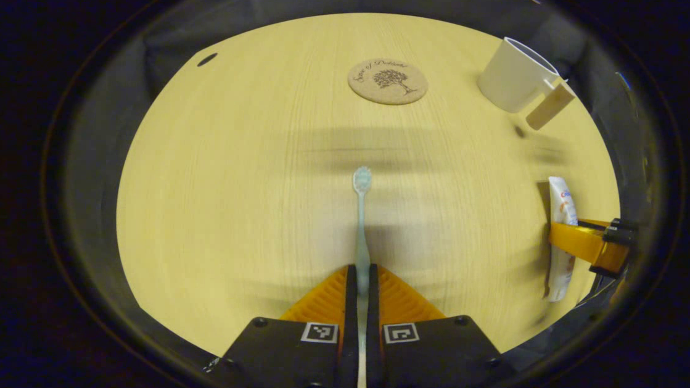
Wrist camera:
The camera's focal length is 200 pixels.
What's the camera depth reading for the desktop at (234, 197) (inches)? The depth at the desktop at (234, 197) is 6.9 in.
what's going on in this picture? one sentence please a gripper is holding a toothbrush over a light wooden table, with a coaster, a white mug and a tube that another gripper seems to be holding.
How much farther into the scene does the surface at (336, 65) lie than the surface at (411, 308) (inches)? The surface at (336, 65) is farther from the camera than the surface at (411, 308) by 4.9 in.
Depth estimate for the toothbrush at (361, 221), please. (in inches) The depth of the toothbrush at (361, 221) is 6.2 in.
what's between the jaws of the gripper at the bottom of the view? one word toothbrush
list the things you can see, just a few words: toothbrush, coaster, mug, tube, grippers, table
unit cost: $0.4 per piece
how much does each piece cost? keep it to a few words $0.4 per piece
